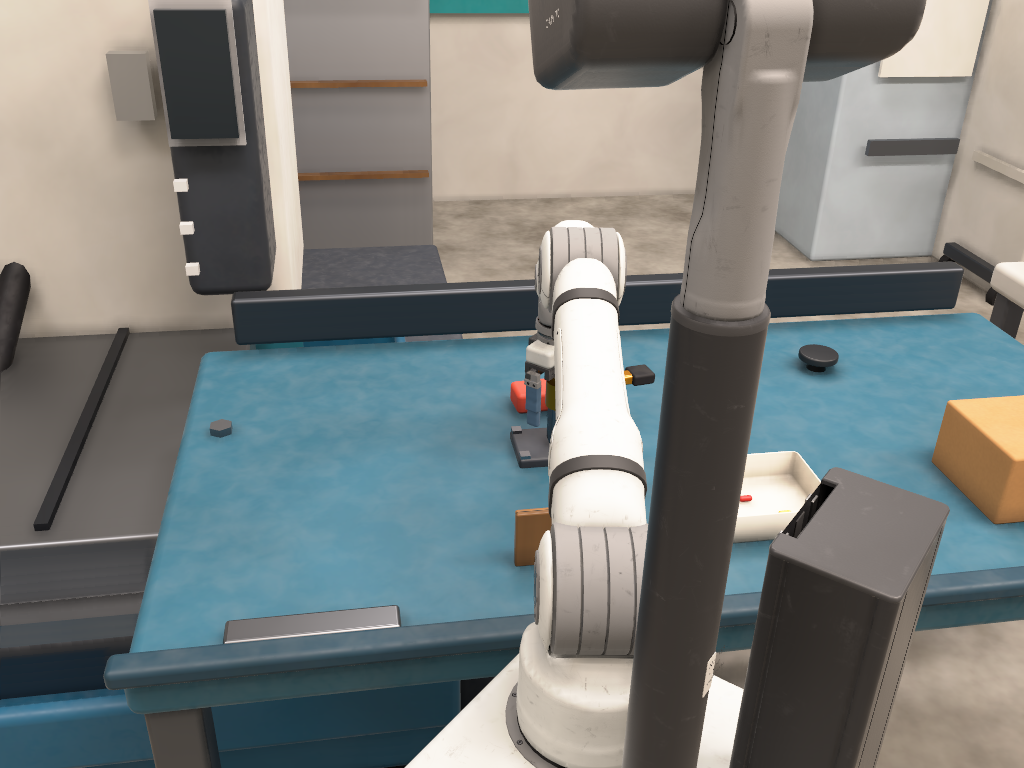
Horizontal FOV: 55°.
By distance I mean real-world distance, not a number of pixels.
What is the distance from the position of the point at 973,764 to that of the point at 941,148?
325.9 centimetres

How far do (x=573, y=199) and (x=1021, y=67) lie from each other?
235.4 cm

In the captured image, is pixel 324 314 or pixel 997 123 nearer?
pixel 324 314

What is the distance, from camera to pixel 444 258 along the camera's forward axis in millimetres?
4760

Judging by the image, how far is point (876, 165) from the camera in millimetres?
4635

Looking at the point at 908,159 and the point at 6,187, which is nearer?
the point at 6,187

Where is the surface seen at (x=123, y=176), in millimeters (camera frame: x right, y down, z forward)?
(-897, -479, 2253)

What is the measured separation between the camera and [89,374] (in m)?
2.236

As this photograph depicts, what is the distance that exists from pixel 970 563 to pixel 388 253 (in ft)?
10.310

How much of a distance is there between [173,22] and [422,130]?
8.443 feet

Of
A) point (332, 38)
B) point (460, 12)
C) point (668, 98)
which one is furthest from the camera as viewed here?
point (668, 98)

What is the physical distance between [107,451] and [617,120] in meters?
4.147

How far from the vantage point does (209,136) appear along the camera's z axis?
76.15 inches

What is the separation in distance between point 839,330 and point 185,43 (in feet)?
4.733

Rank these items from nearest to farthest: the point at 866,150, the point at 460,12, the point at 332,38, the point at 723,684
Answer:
the point at 723,684, the point at 332,38, the point at 866,150, the point at 460,12

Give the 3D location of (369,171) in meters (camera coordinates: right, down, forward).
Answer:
(-0.642, -0.957, 4.393)

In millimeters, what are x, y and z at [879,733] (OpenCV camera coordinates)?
(295, 281, 784)

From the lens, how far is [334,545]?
1398 millimetres

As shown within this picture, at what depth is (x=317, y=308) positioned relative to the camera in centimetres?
191.9

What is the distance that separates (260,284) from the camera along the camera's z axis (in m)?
2.160

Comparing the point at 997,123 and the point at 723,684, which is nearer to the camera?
the point at 723,684

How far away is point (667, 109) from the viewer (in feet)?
18.106

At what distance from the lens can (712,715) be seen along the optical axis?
0.956 meters
